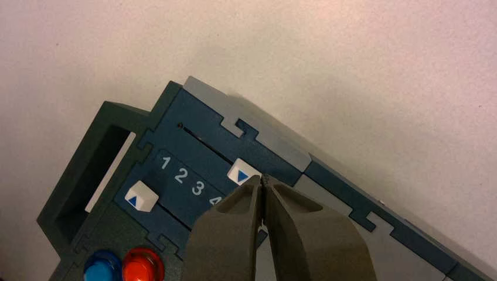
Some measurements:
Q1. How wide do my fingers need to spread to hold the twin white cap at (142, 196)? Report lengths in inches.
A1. about 0.8 in

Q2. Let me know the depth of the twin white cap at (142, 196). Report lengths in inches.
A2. about 6.5 in

